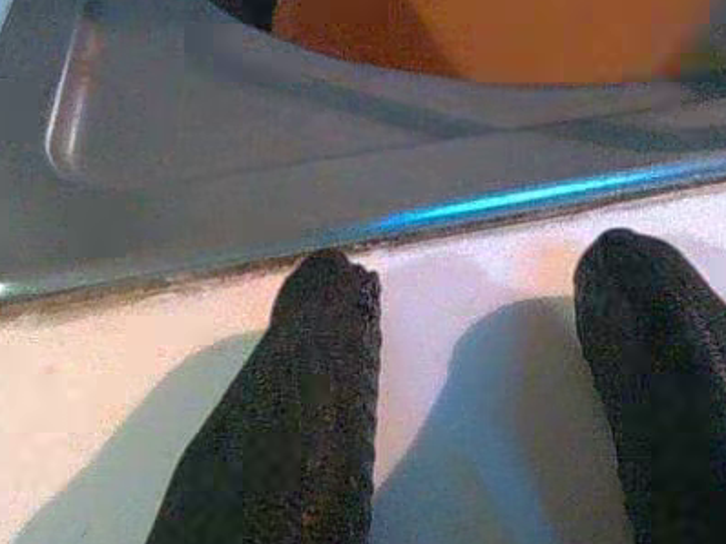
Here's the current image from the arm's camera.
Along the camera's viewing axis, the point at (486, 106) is 14.3 centimeters out.
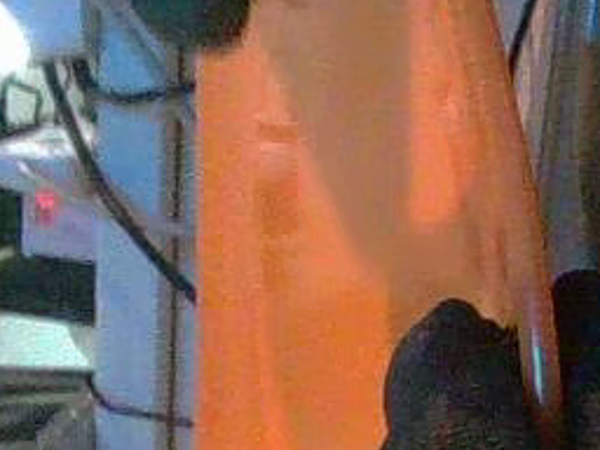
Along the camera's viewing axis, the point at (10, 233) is 61.1 centimeters out.
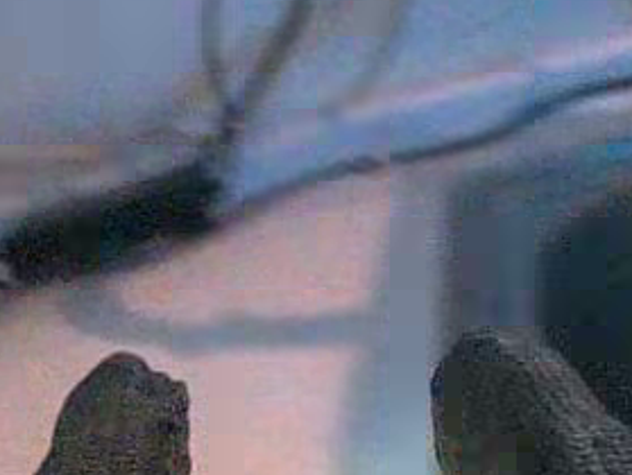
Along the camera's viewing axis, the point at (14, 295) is 50.8 centimeters out.
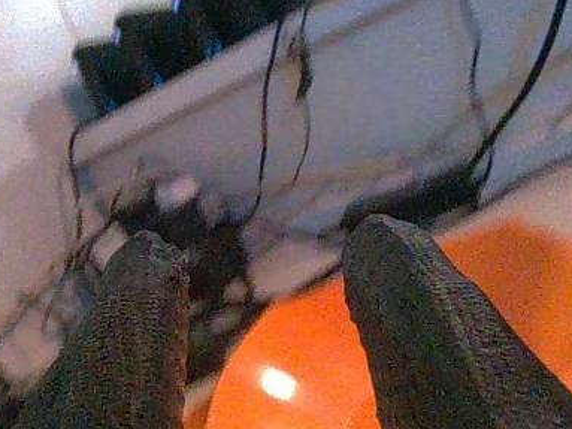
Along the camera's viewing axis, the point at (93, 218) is 73.2 centimeters out.
